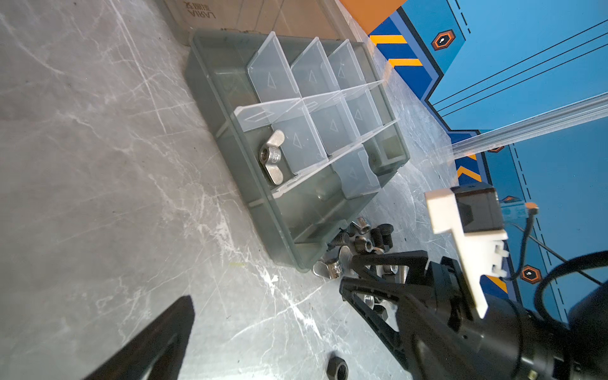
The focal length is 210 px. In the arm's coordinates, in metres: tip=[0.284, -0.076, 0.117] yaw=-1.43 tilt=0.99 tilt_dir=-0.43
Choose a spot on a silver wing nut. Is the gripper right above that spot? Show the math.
Silver wing nut: pixel (271, 157)
Spot straight below the gripper: (210, 288)
Offset right in the picture: about 0.038 m
Offset up in the picture: about 0.111 m
Picture right, in the arm's axes = (cos(yaw), sin(yaw)) = (cos(-1.43), sin(-1.43)) = (0.140, -0.990)
Picture up, in the arm's axes = (-sin(yaw), cos(yaw)) = (0.990, 0.140)
Move = offset right * picture right + offset up * picture up = 0.038 * (0.140, -0.990) + 0.111 * (0.990, 0.140) = (0.115, -0.022) m
New position = tip + move = (0.284, -0.076) + (0.115, -0.022) = (0.399, -0.098) m
Distance to move = sqrt(0.115^2 + (-0.022)^2) = 0.117 m
Lined up (within 0.02 m)? 0.117 >= 0.02, so no
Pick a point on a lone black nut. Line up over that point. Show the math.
Lone black nut: pixel (337, 368)
Spot straight below the gripper: (210, 288)
Offset right in the picture: about 0.135 m
Offset up in the picture: about -0.081 m
Picture right, in the arm's axes = (cos(yaw), sin(yaw)) = (cos(-1.43), sin(-1.43)) = (0.140, -0.990)
Picture up, in the arm's axes = (-sin(yaw), cos(yaw)) = (0.990, 0.140)
Move = offset right * picture right + offset up * picture up = 0.135 * (0.140, -0.990) + (-0.081) * (0.990, 0.140) = (-0.061, -0.145) m
New position = tip + move = (0.284, -0.076) + (-0.061, -0.145) = (0.223, -0.221) m
Distance to move = sqrt((-0.061)^2 + (-0.145)^2) = 0.157 m
Already lined up (within 0.02 m)? 0.157 >= 0.02, so no
